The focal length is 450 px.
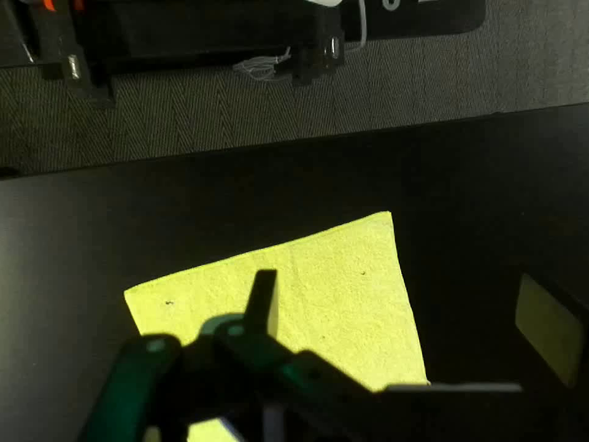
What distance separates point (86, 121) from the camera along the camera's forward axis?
4.216 ft

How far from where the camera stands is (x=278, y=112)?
1.41 metres

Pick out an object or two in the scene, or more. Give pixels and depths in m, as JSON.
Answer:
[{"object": "bright yellow towel", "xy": [325, 289], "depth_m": 0.630}]

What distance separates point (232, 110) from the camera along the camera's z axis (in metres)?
1.37

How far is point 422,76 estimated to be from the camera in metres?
1.49

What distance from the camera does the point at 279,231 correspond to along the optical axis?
1.962ft

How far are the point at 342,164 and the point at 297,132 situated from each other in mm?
867

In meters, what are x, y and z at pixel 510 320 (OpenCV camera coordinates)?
(0.357, 0.165, 0.727)

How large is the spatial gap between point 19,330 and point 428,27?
622 mm

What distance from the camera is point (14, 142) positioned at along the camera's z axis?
4.132ft

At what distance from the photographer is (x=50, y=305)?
553 millimetres

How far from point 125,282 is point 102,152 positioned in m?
0.86

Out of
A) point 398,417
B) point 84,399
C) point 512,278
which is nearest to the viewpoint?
point 398,417

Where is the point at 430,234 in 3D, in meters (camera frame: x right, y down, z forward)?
(0.200, 0.019, 0.653)

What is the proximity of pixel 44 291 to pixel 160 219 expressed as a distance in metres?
0.16

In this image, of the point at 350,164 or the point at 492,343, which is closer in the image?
the point at 350,164

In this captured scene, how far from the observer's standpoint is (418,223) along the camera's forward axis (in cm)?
64.3

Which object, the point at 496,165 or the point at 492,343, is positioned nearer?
the point at 496,165
